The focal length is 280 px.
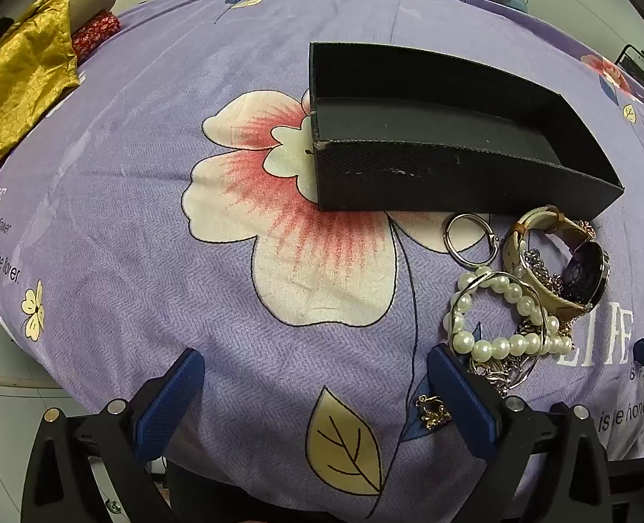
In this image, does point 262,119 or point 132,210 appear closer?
point 132,210

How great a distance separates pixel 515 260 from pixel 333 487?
0.427ft

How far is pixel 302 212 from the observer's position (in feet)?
0.412

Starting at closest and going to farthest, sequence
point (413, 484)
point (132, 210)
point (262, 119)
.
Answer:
point (413, 484) → point (132, 210) → point (262, 119)

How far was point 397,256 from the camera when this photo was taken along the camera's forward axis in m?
0.120

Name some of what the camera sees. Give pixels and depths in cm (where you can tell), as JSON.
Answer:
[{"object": "gold cloth", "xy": [13, 94]}, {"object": "tan strap", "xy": [581, 272]}, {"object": "silver ring", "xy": [469, 239]}, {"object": "gold earring", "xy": [433, 411], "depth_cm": 9.6}, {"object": "open black box", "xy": [451, 147], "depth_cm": 8.6}, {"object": "pearl bracelet", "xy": [505, 317]}]

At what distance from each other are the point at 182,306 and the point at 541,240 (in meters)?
0.195

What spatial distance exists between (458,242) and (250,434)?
5.07 inches

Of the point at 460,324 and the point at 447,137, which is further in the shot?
the point at 447,137

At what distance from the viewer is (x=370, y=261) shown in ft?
0.388

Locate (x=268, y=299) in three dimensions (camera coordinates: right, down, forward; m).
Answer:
(-0.022, 0.016, 0.112)

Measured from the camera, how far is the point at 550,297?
0.095 metres

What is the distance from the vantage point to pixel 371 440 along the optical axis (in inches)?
3.60

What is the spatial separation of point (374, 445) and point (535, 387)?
88 millimetres

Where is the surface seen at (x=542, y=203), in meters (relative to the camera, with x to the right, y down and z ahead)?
(0.123, -0.033, 0.114)

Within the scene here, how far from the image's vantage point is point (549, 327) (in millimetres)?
96

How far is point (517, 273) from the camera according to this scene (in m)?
0.105

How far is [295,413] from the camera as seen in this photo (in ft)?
0.313
